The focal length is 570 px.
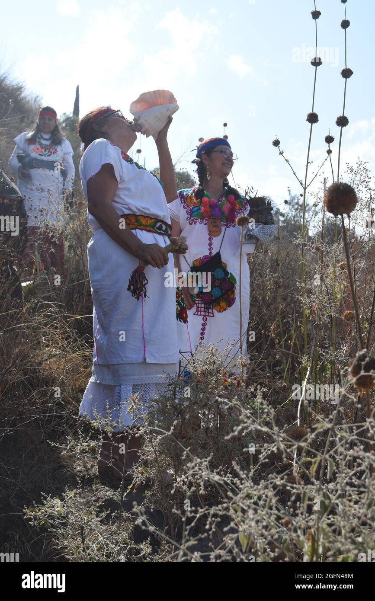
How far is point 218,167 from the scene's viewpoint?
13.0 ft

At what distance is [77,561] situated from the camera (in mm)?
1785

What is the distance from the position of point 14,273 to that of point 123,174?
55.3 inches

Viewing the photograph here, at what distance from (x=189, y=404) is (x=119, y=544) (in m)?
0.53

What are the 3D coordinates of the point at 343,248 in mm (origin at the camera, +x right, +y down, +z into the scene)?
(767, -257, 2791)

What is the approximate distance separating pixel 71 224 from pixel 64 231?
4.9 inches

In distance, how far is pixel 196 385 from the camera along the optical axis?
2150mm

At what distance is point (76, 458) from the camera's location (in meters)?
2.89

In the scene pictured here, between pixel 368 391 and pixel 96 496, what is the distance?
1420 mm

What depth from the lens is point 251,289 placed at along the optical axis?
4609mm

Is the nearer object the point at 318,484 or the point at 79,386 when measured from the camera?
the point at 318,484

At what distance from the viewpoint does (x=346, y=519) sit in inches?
46.1

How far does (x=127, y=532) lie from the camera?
2.02m

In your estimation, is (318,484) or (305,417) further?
(305,417)

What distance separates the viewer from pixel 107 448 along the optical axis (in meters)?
2.63

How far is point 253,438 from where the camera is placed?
2.26 m

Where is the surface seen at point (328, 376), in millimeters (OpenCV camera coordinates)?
(701, 379, 2826)

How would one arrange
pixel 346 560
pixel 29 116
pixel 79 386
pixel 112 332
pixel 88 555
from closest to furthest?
pixel 346 560 < pixel 88 555 < pixel 112 332 < pixel 79 386 < pixel 29 116

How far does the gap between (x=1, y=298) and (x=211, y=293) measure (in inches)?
53.2

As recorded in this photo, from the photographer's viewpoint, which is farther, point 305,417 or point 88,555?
point 305,417

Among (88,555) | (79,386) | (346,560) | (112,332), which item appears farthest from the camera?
(79,386)

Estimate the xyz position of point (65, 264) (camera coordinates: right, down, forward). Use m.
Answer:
(-1.10, -0.33, 5.12)

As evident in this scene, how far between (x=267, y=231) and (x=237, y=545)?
2297 mm
